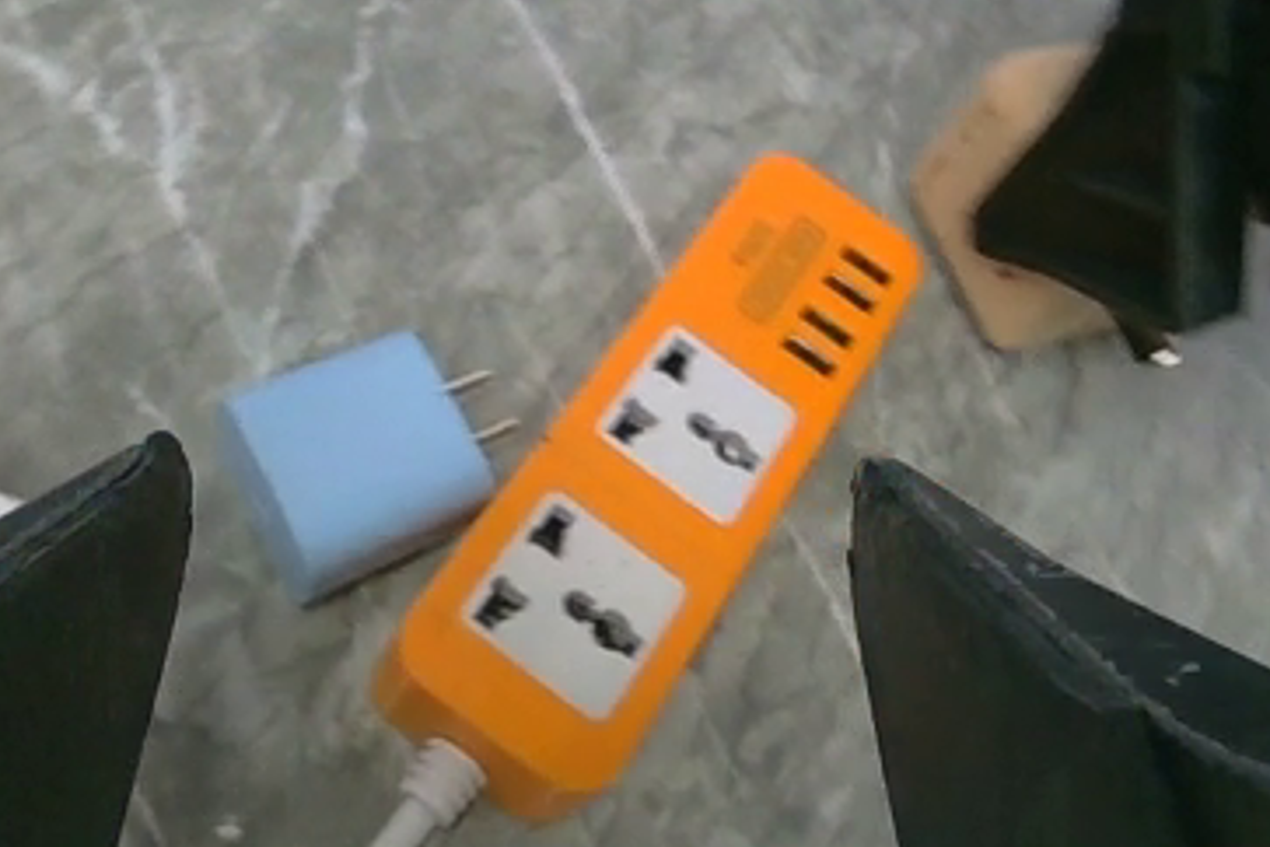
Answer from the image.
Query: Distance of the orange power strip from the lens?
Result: 257 mm.
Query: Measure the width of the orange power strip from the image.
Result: 48 mm.
